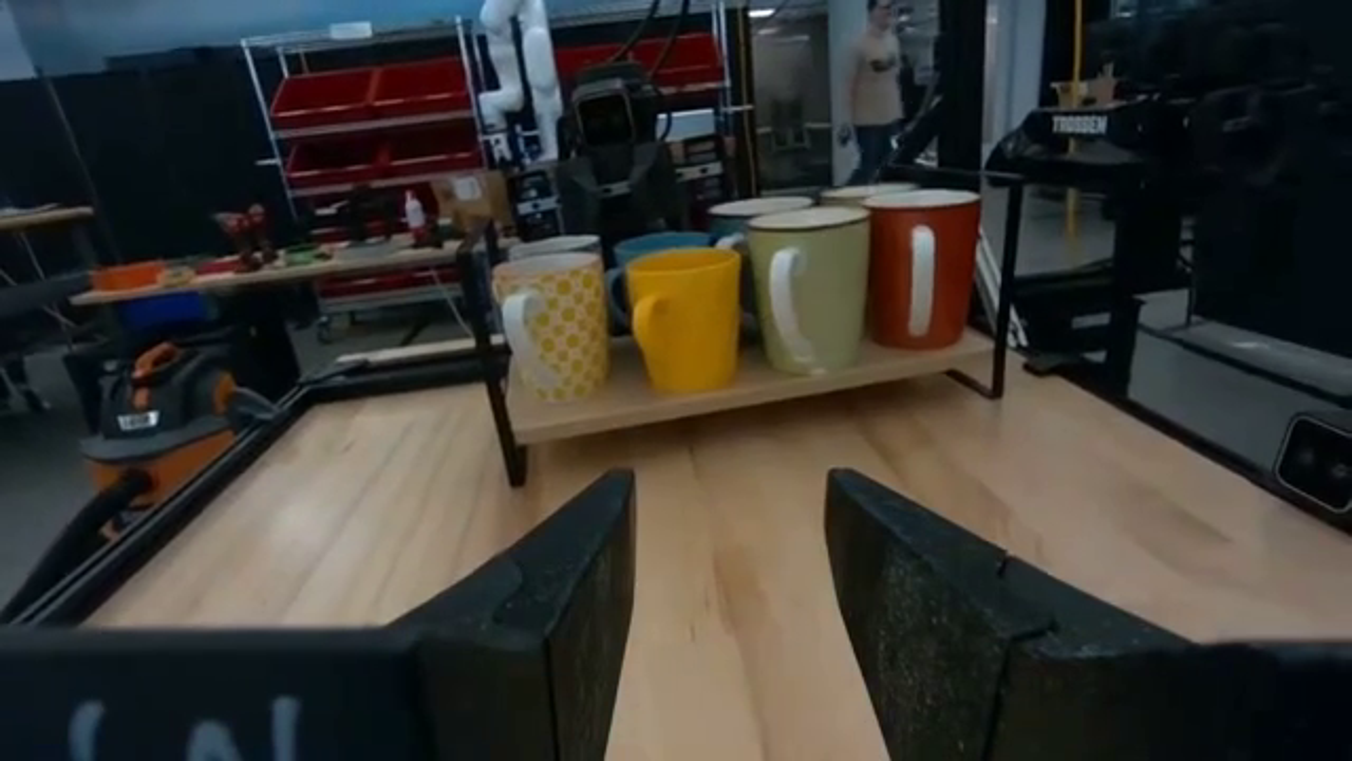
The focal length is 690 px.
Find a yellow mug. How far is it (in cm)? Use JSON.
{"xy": [683, 277], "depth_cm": 49.7}
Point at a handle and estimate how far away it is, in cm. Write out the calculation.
Pixel: (786, 263)
Edges: (783, 250), (797, 362)
Span in the image = √((797 - 783)² + (362 - 250)²) = 113 px
Physical span ≈ 9.1 cm
Distance from the camera = focal length · physical span / span in the image = 690 · 9.1 / 113 = 55.6 cm
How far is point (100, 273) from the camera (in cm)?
351.8
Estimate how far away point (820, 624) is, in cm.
34.5
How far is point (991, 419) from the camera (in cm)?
53.1
